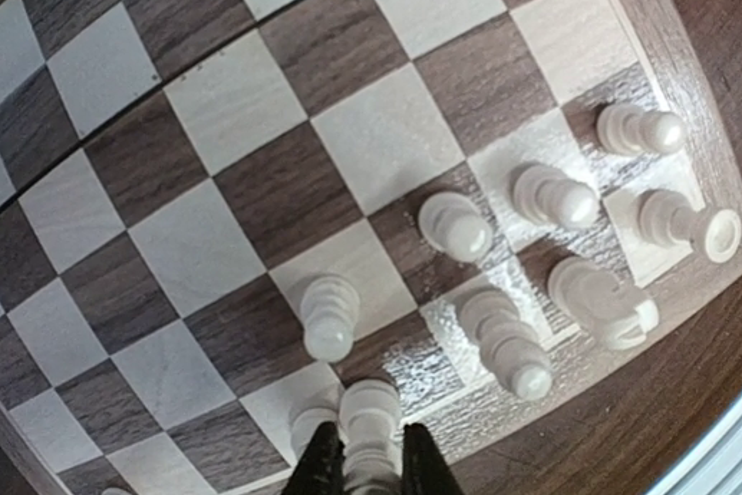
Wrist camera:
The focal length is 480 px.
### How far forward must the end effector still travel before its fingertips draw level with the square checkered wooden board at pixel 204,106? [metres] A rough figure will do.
0.06 m.

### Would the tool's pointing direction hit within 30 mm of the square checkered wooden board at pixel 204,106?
No.

